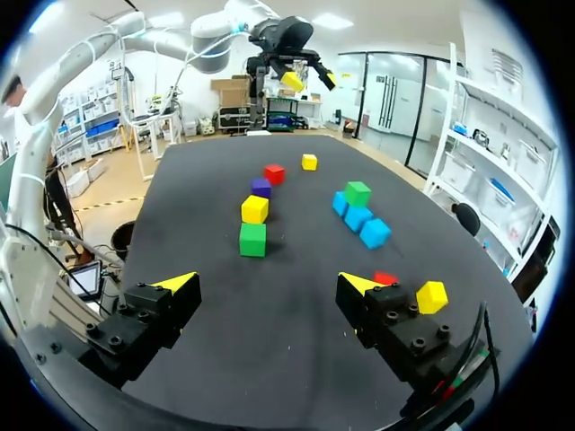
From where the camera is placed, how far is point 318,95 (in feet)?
13.761

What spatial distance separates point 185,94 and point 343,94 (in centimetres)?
382.9

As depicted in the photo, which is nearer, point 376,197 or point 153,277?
point 153,277

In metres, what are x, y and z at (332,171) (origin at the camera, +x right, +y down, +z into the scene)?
(0.145, -0.095, 0.459)

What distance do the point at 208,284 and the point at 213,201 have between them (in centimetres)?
16.5

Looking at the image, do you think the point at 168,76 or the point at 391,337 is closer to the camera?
the point at 391,337

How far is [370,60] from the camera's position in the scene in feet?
9.486

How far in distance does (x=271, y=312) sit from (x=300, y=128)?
14.922ft

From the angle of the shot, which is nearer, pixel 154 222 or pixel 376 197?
pixel 154 222

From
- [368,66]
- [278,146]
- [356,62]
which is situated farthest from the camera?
[356,62]

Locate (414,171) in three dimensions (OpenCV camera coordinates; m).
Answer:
(2.594, -0.700, 2.794)

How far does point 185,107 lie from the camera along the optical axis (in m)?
3.313

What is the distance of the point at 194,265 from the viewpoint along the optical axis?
20.6 cm

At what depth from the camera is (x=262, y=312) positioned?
16.9 cm

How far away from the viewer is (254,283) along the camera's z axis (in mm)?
196

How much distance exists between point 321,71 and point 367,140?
426.2cm

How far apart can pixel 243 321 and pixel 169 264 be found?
116 millimetres

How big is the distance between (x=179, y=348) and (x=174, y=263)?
0.355 feet

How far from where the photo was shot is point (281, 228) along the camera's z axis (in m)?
0.274

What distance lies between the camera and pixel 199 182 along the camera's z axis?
1.210ft

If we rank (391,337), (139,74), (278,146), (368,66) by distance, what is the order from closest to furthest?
1. (391,337)
2. (278,146)
3. (139,74)
4. (368,66)

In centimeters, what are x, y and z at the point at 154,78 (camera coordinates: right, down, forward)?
(-254.0, -275.2, 265.0)

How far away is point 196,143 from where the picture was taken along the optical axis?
1.943 ft
